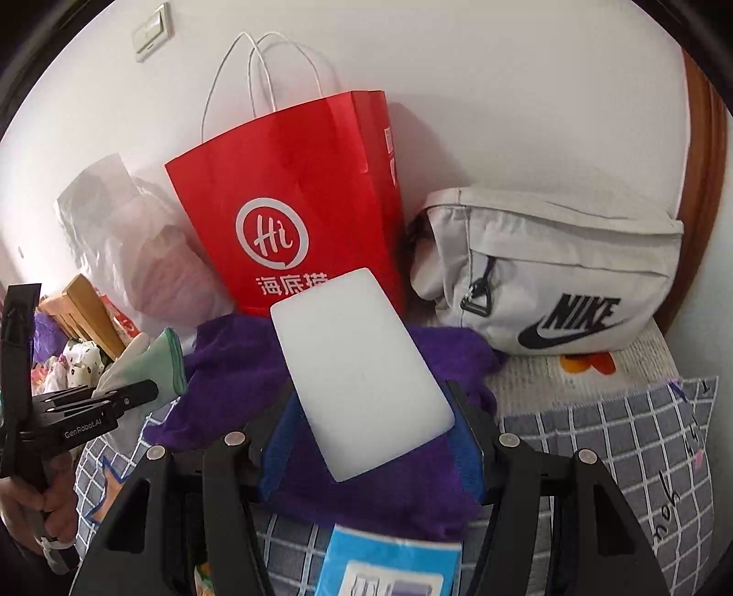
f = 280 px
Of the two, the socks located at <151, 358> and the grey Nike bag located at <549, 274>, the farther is the grey Nike bag.
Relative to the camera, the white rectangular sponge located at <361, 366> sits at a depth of 11 cm.
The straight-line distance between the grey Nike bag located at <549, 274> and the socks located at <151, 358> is 37 cm.
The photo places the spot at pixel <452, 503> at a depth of 18 cm.
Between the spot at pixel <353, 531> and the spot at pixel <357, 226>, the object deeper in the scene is the spot at pixel <357, 226>.
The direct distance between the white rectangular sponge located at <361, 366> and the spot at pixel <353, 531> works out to 14 cm.
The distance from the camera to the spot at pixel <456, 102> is 25 cm.
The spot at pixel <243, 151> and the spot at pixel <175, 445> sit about 30 cm from each other.
